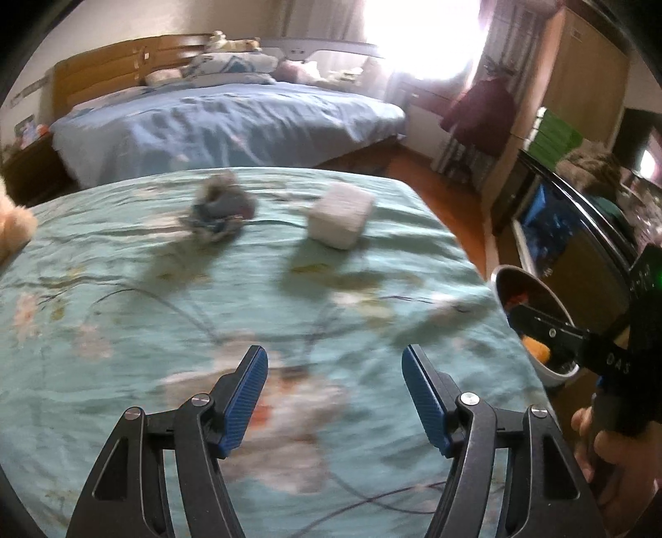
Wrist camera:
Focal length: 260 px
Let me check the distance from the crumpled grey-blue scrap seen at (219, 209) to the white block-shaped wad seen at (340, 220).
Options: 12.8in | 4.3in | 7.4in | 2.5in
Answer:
4.3in
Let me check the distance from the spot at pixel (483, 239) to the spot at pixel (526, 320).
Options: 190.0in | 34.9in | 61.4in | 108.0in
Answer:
61.4in
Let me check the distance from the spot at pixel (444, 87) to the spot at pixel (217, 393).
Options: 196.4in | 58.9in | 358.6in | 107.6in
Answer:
107.6in
